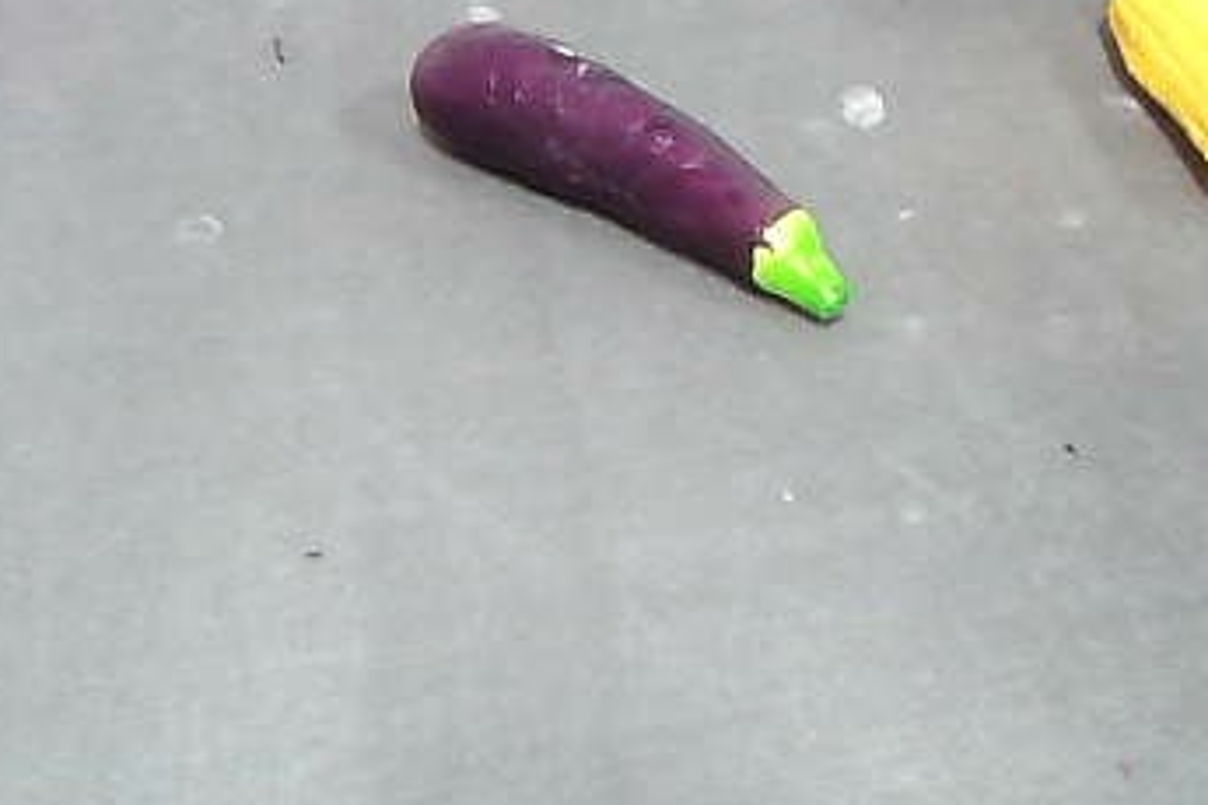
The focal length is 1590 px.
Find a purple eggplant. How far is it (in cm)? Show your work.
Location: (523, 106)
Edges: (614, 218), (664, 106)
Apparent span = sqrt((664 - 614)^2 + (218 - 106)^2) = 123 px
Actual span: about 3.7 cm
Depth = focal length * actual span / apparent span = 1590 * 3.7 / 123 = 47.8 cm
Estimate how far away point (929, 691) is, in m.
0.407
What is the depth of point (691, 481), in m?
0.453
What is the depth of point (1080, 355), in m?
0.483
